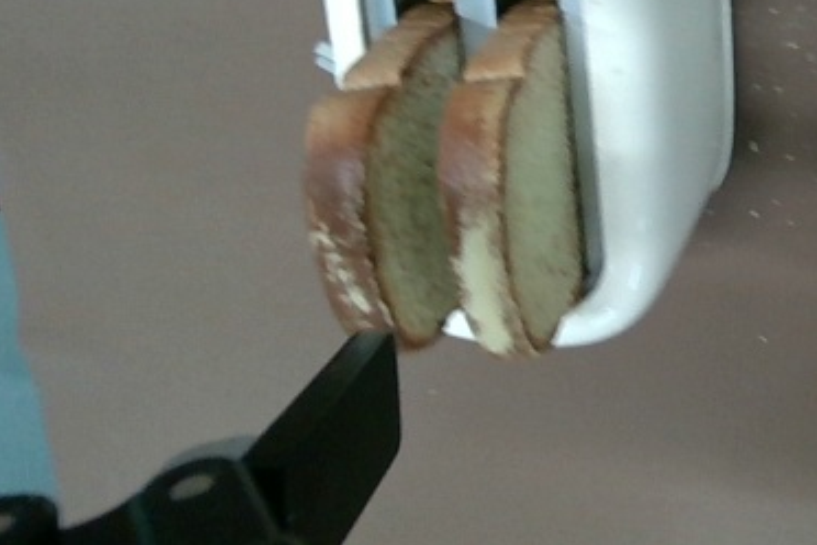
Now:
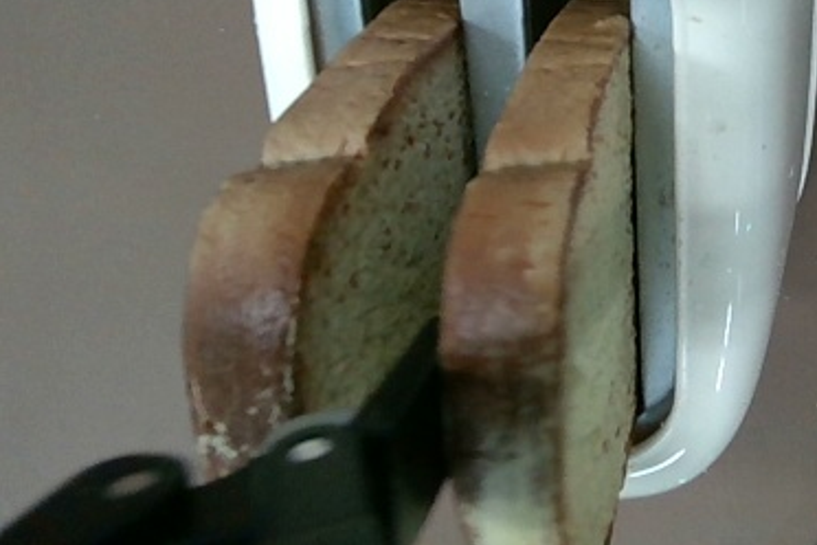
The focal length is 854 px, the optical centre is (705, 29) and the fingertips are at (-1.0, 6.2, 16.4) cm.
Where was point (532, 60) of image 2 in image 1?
[495, 30]
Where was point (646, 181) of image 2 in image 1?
[575, 110]
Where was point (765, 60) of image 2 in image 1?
[646, 27]
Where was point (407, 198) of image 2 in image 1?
[424, 119]
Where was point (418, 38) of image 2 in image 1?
[429, 24]
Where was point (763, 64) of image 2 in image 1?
[644, 30]
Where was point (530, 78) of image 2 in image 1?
[492, 37]
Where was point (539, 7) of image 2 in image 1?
[505, 6]
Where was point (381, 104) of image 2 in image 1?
[406, 57]
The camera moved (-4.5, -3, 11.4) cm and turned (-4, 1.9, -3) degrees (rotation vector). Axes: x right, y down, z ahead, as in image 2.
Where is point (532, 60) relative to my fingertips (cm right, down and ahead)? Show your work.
Same point in image 1: (495, 30)
Lens distortion: small
With the camera's turn undone = (495, 30) rotated by (4, -1.9, 3) degrees = (466, -42)
Disparity in y = -42 - 60 = -102 px
Pixels from centre = -42 - 29 = -71 px
Depth = (focal length * move down - pixels from centre * move ahead) / disparity = (854 * (-3) - (-71) * 11.4) / (-102) = (-2562 - (-809.4)) / (-102) = -1752.6 / (-102) = 17.2 cm
Right of the camera = (x - centre x) * depth / focal length = (532 - 705) * 17.2 / 854 = -3.5 cm
Down from the camera = (y - centre y) * depth / focal length = (60 - 29) * 17.2 / 854 = 0.6 cm
From the fingertips = (right, down, depth) - fingertips = (-3.5, 0.6, 17.2) - (-1.0, 6.2, 16.4) = (-2.5, -5.6, 0.8) cm
Between the fingers? no
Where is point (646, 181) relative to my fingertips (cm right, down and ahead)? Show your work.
Same point in image 1: (575, 110)
Lens distortion: small
With the camera's turn undone = (575, 110) rotated by (4, -1.9, 3) degrees = (544, 43)
Disparity in y = 43 - 181 = -138 px
Pixels from centre = 43 - 29 = 14 px
Depth = (focal length * move down - pixels from centre * move ahead) / disparity = (854 * (-3) - 14 * 11.4) / (-138) = (-2562 - 159.6) / (-138) = -2721.6 / (-138) = 19.7 cm
Right of the camera = (x - centre x) * depth / focal length = (646 - 705) * 19.7 / 854 = -1.4 cm
Down from the camera = (y - centre y) * depth / focal length = (181 - 29) * 19.7 / 854 = 3.5 cm
From the fingertips = (right, down, depth) - fingertips = (-1.4, 3.5, 19.7) - (-1.0, 6.2, 16.4) = (-0.4, -2.7, 3.3) cm
Between the fingers? no
